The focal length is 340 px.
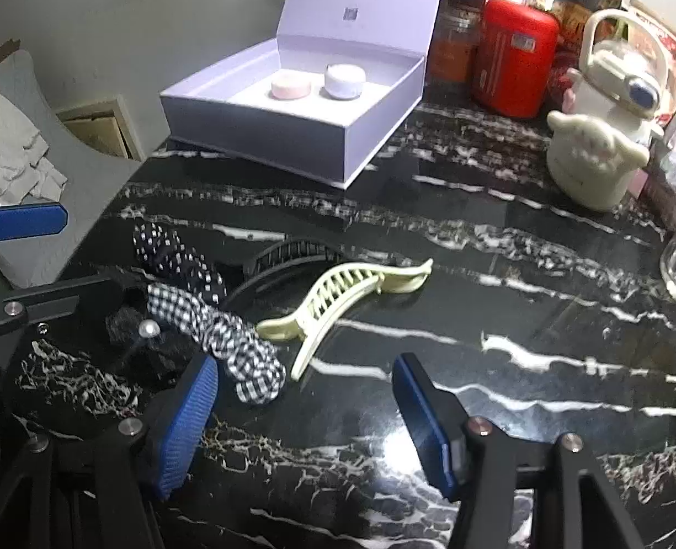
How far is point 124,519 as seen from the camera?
0.04 meters

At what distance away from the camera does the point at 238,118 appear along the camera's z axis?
268 mm

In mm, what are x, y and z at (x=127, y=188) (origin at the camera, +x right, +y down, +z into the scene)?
(-205, -85, 279)

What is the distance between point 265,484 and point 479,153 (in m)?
0.34

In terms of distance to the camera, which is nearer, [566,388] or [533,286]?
[566,388]

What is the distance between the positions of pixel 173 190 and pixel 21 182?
65.7 cm

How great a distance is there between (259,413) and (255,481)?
3.8cm

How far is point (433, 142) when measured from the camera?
0.32 metres

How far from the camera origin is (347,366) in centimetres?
18.3

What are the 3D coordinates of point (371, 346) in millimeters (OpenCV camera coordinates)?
(20, 41, 191)

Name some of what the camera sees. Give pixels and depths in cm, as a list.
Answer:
- grey chair (83, 174): 68.3 cm
- yellow clip (340, 296): 18.9 cm

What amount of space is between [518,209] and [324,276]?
0.19 meters

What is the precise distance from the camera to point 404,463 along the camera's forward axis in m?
0.15

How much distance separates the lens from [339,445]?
0.514 feet

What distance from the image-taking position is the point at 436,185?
0.28 metres

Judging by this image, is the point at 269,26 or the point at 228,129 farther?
the point at 269,26

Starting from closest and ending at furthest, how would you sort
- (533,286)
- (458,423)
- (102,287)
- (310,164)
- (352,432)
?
(458,423) < (102,287) < (352,432) < (533,286) < (310,164)

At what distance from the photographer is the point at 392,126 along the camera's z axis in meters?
0.33
